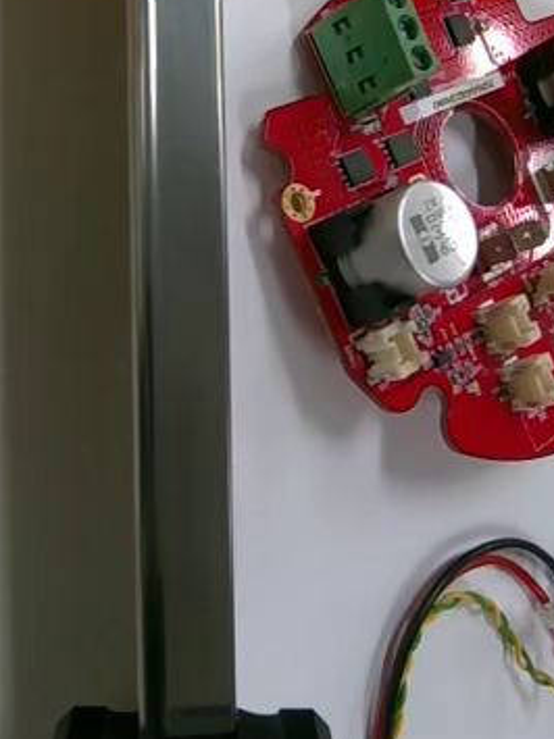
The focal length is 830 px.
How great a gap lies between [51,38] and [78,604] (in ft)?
0.307

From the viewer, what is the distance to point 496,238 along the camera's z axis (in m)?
0.194

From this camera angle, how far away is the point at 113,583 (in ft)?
0.454

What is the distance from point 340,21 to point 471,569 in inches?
5.13

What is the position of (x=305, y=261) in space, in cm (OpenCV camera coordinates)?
(0.5, -2.2, 16.7)

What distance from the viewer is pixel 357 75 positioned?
0.165 metres

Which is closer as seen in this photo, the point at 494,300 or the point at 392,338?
the point at 392,338

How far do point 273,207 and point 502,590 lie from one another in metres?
0.115

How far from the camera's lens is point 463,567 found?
203mm

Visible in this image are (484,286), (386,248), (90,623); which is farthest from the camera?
(484,286)

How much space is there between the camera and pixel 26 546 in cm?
12.9

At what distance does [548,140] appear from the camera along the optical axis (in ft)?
0.680

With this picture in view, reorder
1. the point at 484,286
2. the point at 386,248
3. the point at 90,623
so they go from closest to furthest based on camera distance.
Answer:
the point at 90,623 → the point at 386,248 → the point at 484,286

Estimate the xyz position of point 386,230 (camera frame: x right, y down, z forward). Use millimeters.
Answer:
(21, -27, 161)

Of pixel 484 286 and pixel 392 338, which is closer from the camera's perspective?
pixel 392 338

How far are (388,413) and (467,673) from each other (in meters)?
0.070

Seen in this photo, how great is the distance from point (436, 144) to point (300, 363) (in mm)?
57

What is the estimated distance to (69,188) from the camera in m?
0.133

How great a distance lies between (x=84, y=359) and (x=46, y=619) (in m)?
0.043

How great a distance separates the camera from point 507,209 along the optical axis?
7.81 inches

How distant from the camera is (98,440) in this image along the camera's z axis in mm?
136

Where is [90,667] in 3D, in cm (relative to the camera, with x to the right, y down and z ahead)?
(-3.1, 4.9, 13.6)

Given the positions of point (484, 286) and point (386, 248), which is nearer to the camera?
point (386, 248)
